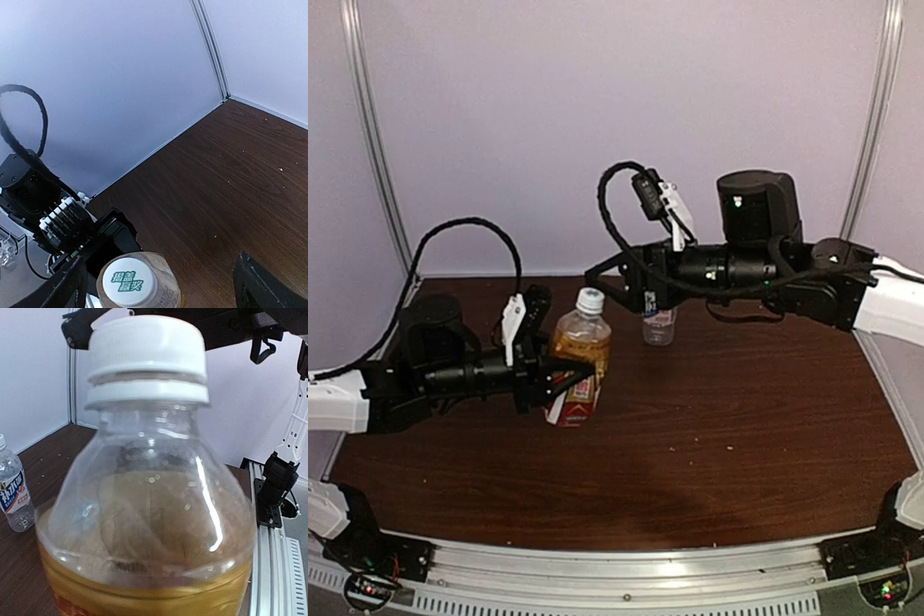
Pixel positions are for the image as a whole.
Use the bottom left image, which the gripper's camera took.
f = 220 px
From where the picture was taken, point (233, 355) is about 58.0 centimetres away.
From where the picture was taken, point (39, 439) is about 70.2 centimetres away.
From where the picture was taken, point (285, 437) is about 42.8 centimetres away.
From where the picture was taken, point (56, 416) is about 77.2 centimetres away.
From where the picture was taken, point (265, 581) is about 33.0 centimetres away.
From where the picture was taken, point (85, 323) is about 9.0 centimetres away.
